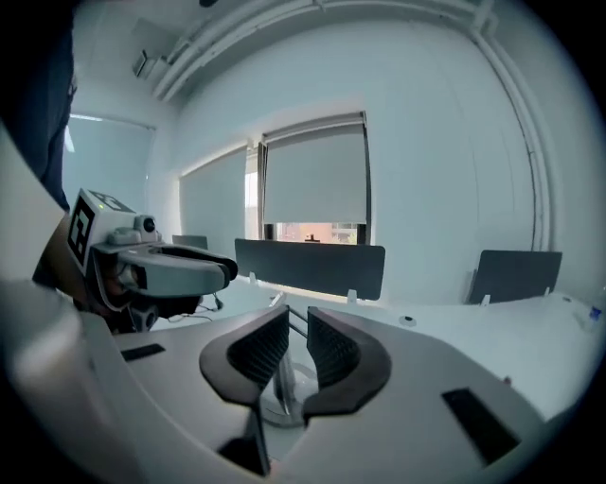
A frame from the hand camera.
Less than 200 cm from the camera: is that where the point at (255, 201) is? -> Yes
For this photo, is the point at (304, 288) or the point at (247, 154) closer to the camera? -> The point at (304, 288)
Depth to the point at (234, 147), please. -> 102.9 cm
